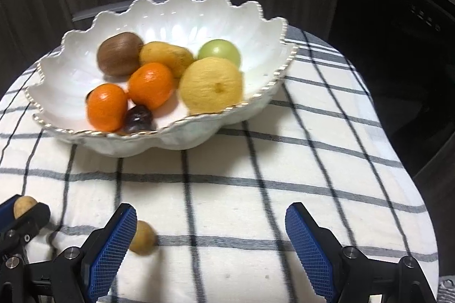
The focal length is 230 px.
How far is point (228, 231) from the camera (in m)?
0.156
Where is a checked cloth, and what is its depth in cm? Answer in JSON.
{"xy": [222, 297], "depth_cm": 12.6}
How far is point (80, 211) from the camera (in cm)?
16.6
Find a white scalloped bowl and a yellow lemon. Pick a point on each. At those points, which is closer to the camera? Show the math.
White scalloped bowl: pixel (183, 20), depth ≈ 30.0 cm
Yellow lemon: pixel (210, 86), depth ≈ 16.6 cm
Comparison: 16.6 < 30.0
Closer: yellow lemon
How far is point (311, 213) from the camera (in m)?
0.160
